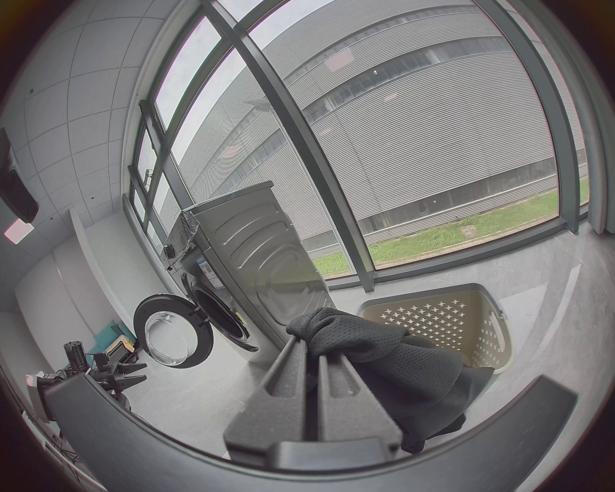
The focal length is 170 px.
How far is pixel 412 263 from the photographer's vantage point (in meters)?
0.976

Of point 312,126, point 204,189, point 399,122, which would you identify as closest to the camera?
point 399,122

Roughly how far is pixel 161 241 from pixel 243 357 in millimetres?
2824

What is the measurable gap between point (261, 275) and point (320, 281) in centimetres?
34.5

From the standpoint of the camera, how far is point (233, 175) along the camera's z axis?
1.250 m

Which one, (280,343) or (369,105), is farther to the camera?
(369,105)

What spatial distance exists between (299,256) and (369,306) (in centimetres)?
35.1

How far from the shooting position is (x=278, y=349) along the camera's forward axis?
19.74 inches

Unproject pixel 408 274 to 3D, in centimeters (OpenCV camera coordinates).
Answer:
(63.2, 18.5, 94.6)

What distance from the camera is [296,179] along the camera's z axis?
1.041 m

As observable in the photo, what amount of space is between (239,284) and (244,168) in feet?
3.439

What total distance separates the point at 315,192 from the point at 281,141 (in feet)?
1.337

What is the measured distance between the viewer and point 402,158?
74.3 cm

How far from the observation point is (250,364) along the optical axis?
892 millimetres

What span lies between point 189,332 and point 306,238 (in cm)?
96.1

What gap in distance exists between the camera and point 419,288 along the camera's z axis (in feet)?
2.721

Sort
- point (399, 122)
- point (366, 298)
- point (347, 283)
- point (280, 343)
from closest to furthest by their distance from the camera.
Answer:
point (280, 343), point (399, 122), point (366, 298), point (347, 283)

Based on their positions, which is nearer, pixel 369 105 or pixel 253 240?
pixel 253 240

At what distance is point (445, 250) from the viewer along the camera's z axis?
859 mm

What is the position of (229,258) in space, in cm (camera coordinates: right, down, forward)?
(-22.8, 3.7, 45.3)

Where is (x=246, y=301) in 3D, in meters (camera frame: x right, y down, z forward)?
(-0.181, 0.168, 0.462)

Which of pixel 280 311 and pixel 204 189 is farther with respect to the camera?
pixel 204 189

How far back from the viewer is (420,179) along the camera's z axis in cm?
75.5
